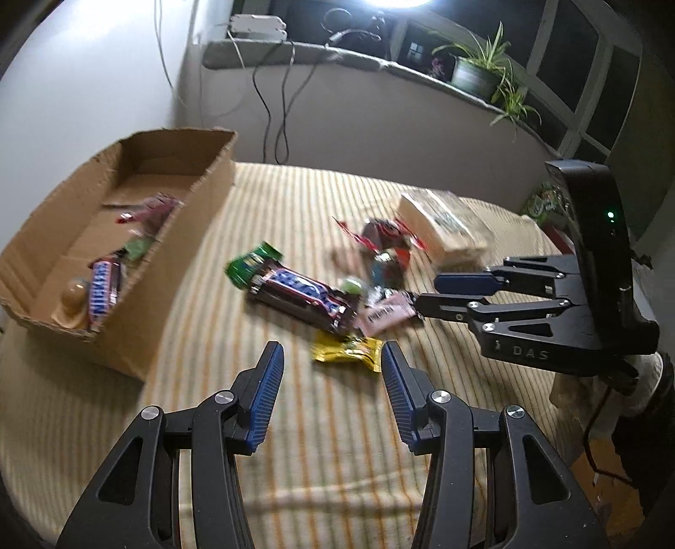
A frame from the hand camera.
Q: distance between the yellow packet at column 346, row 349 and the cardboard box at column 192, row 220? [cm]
14.2

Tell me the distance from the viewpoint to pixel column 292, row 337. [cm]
17.0

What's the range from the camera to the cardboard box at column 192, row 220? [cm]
16.7

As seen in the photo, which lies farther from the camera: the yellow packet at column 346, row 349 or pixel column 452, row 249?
pixel column 452, row 249

